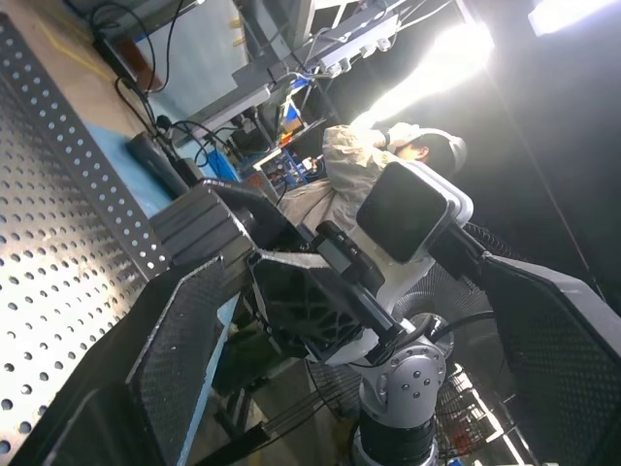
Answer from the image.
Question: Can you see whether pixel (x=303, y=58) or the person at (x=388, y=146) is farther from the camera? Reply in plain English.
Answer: The person at (x=388, y=146) is further.

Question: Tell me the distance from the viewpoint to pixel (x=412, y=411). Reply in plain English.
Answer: 275 mm from the camera.

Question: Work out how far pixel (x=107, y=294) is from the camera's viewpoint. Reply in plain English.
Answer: The camera is 306 mm from pixel (x=107, y=294).

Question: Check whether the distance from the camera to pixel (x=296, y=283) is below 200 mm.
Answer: yes

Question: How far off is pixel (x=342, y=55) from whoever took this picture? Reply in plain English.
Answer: Estimated at 1031 mm.

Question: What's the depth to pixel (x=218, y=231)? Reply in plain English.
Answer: Close to 124 mm.

